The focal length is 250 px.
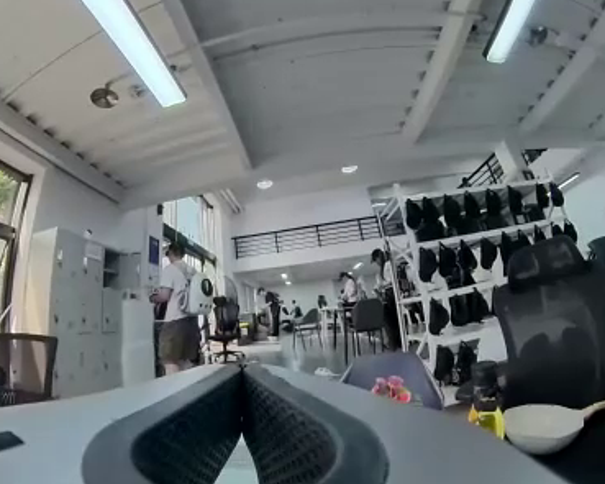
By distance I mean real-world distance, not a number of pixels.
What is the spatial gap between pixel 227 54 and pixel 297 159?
4.936 feet

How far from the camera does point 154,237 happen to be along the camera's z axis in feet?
12.604

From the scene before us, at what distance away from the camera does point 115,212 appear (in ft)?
9.392

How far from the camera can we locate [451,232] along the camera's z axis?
219.7cm

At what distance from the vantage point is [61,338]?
4.340ft

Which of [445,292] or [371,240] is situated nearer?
[445,292]

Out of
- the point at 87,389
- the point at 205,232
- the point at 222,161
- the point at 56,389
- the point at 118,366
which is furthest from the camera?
the point at 205,232

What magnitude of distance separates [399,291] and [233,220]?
152.91 inches

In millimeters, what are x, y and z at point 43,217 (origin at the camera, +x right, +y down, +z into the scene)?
(-2531, -265, 1619)

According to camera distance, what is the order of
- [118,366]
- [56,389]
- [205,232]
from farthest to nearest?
1. [205,232]
2. [118,366]
3. [56,389]

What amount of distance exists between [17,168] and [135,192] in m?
1.600

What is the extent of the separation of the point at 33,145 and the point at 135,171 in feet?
4.310

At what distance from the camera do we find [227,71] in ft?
5.665

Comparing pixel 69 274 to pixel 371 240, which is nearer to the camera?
pixel 69 274

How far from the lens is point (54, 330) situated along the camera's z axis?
4.189 feet

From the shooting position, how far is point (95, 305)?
1787 millimetres

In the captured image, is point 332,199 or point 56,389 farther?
point 332,199

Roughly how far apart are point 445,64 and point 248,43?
1.623 m

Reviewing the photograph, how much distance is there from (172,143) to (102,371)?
2.527 metres

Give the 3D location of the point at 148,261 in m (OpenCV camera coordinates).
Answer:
(-2.492, 0.326, 3.517)

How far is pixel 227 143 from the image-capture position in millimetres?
2656

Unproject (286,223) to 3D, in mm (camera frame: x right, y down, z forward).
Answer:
(-338, -384, 5272)

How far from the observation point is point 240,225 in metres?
5.303
